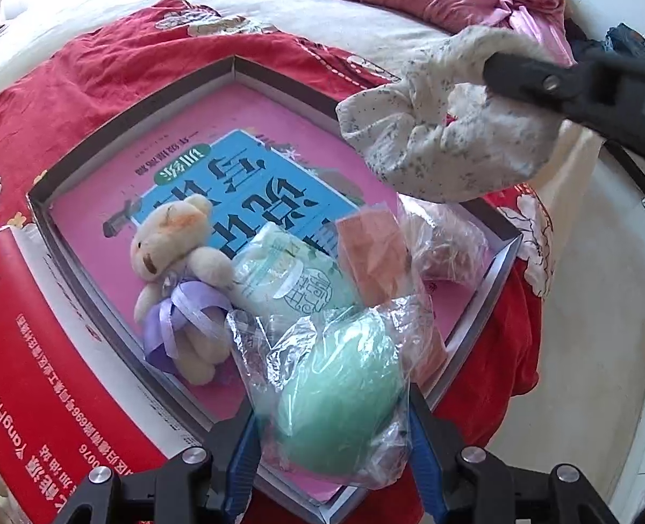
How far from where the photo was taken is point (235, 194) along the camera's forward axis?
0.223 meters

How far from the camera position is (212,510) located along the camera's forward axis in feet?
0.185

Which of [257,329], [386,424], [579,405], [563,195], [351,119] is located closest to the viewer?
[386,424]

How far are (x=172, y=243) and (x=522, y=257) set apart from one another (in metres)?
0.247

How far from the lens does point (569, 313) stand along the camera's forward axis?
0.800m

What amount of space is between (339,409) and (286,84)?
26.5 centimetres

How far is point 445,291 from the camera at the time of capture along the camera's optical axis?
0.680 feet

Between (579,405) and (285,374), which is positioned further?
(579,405)

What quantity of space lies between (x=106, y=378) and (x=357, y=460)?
0.307 feet

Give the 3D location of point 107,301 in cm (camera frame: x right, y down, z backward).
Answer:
(-13.6, 2.0, -17.6)

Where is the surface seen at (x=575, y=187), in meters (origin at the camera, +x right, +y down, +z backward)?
(0.328, -0.111, -0.333)

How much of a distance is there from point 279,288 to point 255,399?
0.074 meters

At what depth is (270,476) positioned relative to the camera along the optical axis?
0.453 ft

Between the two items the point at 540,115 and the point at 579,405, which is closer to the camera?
the point at 540,115

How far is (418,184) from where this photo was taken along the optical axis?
136mm

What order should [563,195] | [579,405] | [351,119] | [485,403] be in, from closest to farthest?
1. [351,119]
2. [485,403]
3. [563,195]
4. [579,405]

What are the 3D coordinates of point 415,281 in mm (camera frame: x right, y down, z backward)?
(45, 9, -156)

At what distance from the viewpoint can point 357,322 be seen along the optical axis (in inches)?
4.46

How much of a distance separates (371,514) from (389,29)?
1.920ft

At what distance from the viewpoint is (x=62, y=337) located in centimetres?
9.5

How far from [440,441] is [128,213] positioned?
0.233 meters

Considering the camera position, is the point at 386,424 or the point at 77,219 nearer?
the point at 386,424

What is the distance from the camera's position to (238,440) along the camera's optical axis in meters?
0.079
